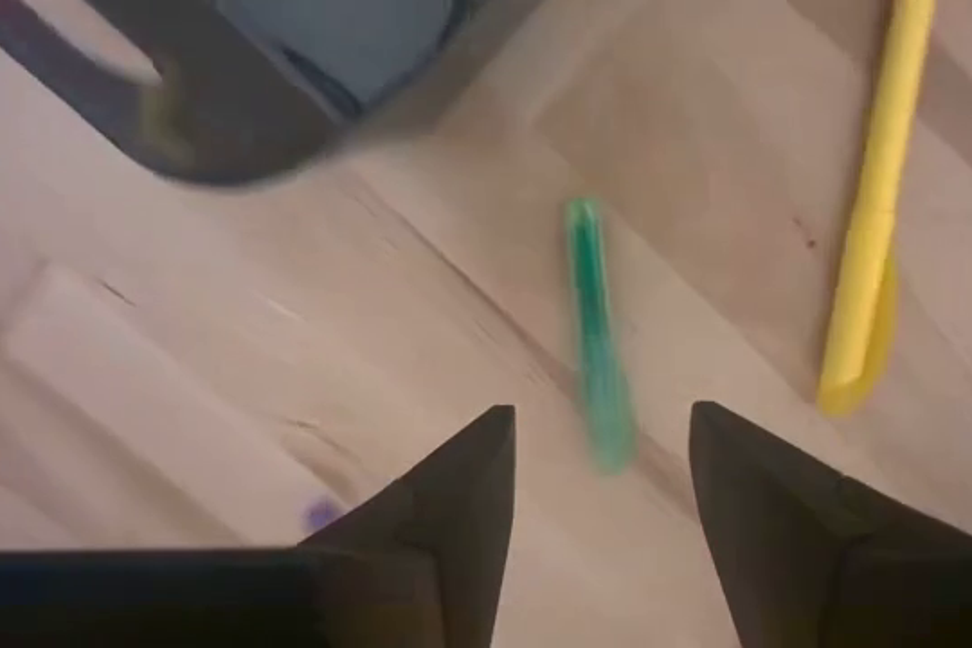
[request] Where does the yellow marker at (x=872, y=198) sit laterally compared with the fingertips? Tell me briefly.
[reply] About 8.3 cm right.
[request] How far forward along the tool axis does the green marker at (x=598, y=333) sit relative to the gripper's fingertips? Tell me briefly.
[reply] Roughly 7.9 cm.
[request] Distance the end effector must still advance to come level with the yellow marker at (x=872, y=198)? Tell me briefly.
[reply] 7.5 cm in the pointing direction.
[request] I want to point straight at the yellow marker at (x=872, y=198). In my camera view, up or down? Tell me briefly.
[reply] Up from the camera's view.
